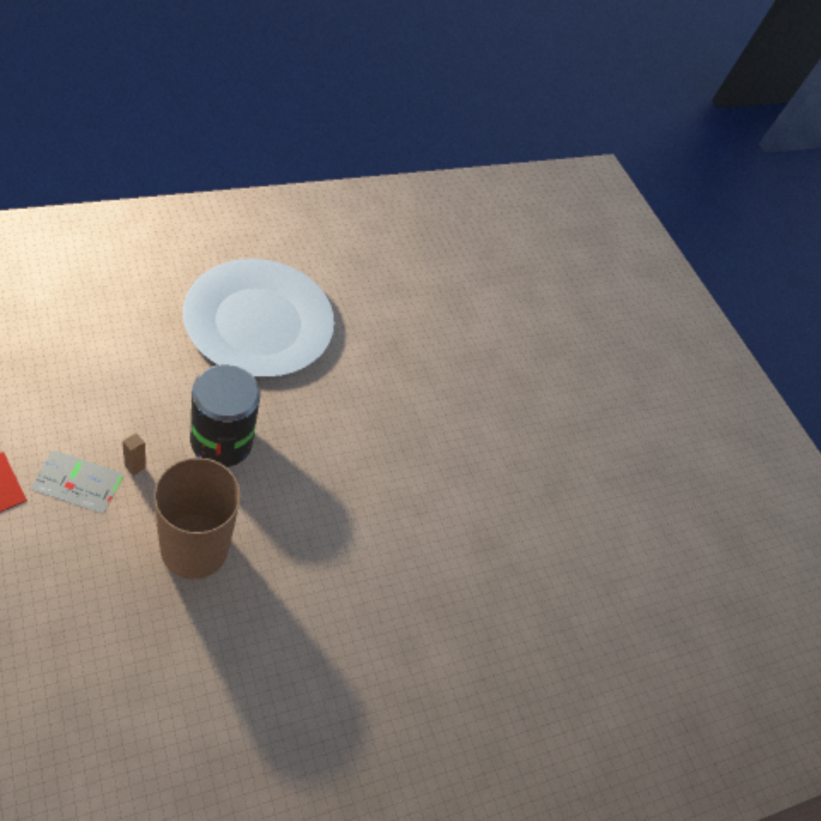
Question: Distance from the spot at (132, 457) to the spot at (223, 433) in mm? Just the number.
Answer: 104

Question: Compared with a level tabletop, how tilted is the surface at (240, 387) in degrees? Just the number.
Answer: 0

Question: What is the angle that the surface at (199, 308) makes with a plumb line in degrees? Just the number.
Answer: 74

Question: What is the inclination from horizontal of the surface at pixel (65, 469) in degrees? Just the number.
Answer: 0

